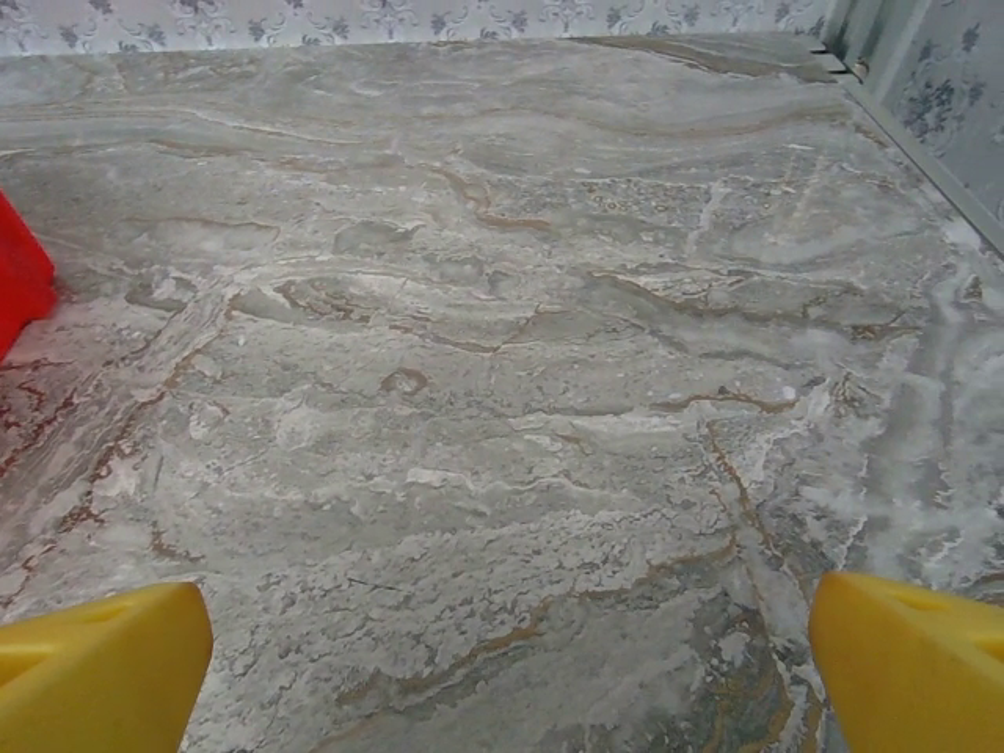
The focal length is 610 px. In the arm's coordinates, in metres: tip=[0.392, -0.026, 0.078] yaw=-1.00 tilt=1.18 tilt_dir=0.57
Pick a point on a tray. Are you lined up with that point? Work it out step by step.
Tray: pixel (19, 283)
Spot straight below the gripper: (511, 712)
Offset right in the picture: about -0.162 m
Offset up in the picture: about 0.125 m
Picture right, in the arm's axes = (cos(yaw), sin(yaw)) = (cos(-1.00), sin(-1.00)) = (0.540, -0.841)
Picture up, in the arm's axes = (-sin(yaw), cos(yaw)) = (0.841, 0.540)
Move = offset right * picture right + offset up * picture up = -0.162 * (0.540, -0.841) + 0.125 * (0.841, 0.540) = (0.018, 0.204) m
Goal = tip + move = (0.392, -0.026) + (0.018, 0.204) = (0.410, 0.178) m
Length of the move = sqrt(0.018^2 + 0.204^2) = 0.205 m
Lined up (within 0.02 m)? 0.205 >= 0.02, so no
